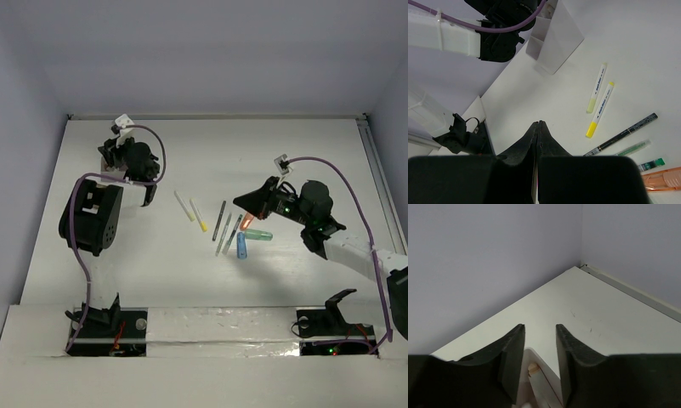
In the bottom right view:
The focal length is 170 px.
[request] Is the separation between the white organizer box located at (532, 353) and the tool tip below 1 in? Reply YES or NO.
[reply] NO.
